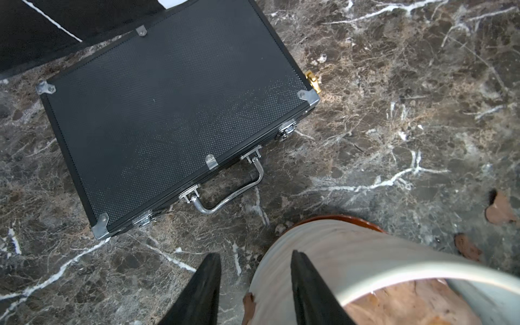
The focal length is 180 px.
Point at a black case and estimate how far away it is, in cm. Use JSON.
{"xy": [168, 112], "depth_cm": 22.1}
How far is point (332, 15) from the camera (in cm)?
30.1
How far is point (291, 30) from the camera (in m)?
0.30
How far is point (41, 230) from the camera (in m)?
0.26
